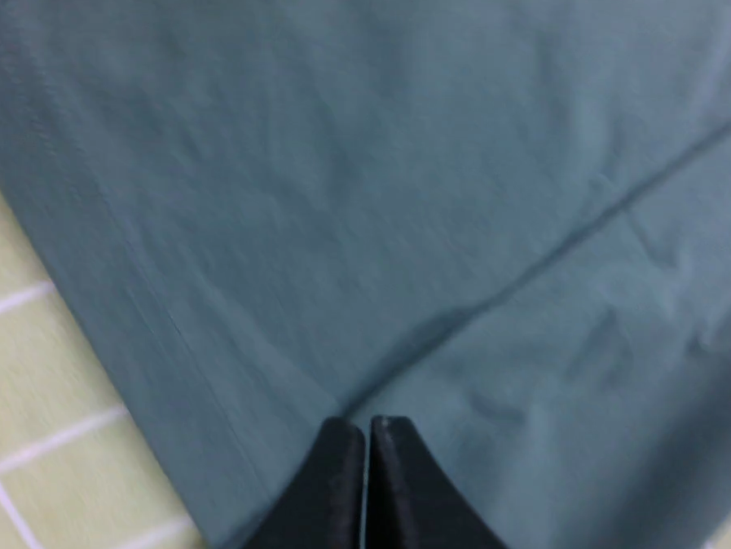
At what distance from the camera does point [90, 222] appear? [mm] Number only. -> 188
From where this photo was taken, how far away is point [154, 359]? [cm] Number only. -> 19.7
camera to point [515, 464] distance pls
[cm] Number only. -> 23.7
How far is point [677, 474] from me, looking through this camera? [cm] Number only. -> 24.9
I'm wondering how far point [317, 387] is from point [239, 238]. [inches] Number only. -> 1.9
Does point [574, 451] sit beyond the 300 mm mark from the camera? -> no
